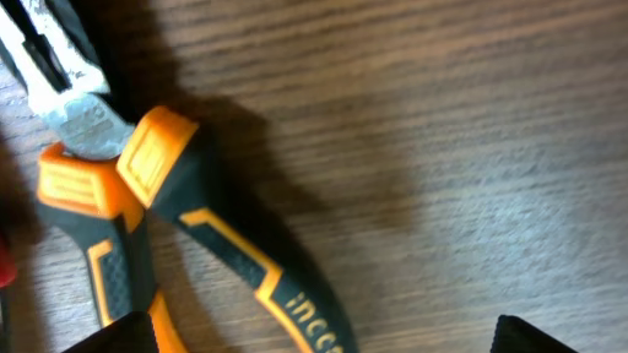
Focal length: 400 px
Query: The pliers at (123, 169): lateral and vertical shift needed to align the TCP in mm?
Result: 47 to the left; 36 up
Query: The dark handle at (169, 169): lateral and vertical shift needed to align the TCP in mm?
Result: 35 to the left; 37 up
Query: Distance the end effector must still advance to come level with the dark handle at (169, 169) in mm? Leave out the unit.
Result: 11
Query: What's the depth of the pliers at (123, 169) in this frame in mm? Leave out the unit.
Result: 92
